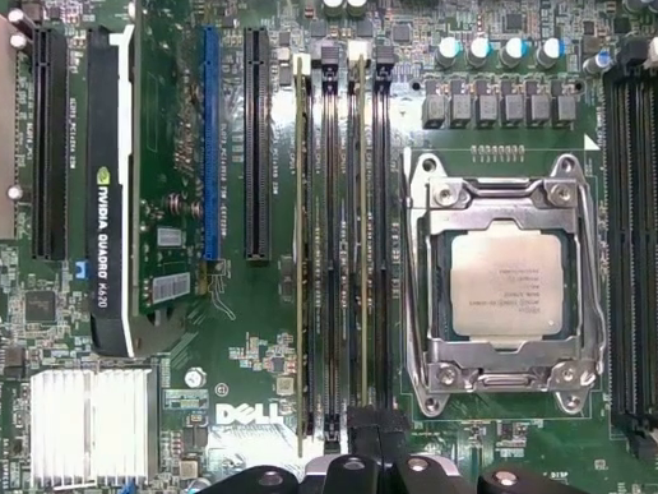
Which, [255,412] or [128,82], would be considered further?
[255,412]

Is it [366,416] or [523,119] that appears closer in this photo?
[366,416]

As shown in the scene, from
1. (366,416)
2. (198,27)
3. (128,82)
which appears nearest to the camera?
(128,82)

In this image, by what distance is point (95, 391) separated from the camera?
0.628ft

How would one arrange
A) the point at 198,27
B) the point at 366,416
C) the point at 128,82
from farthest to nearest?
the point at 198,27
the point at 366,416
the point at 128,82

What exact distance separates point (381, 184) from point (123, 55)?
0.10 meters

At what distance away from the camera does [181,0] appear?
161mm

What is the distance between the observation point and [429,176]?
19.8 cm

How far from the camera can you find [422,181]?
0.650ft

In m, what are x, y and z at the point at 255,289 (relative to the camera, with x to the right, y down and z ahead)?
(-0.029, 0.016, 0.200)

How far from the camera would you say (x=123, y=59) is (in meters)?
0.13

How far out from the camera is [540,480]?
105 millimetres

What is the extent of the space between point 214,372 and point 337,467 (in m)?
0.10

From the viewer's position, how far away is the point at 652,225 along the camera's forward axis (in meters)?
0.20

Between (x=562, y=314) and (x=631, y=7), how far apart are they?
12.7 centimetres

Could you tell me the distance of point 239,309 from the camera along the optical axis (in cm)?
20.0

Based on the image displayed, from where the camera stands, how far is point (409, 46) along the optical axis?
200 millimetres

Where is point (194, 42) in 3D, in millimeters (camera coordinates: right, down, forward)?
(-47, -72, 176)

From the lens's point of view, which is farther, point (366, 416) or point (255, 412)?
point (255, 412)

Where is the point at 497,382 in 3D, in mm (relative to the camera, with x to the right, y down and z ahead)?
(65, 52, 193)

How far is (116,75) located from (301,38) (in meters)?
0.09

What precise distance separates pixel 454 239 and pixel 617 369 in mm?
83

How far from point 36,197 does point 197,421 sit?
10.7 cm
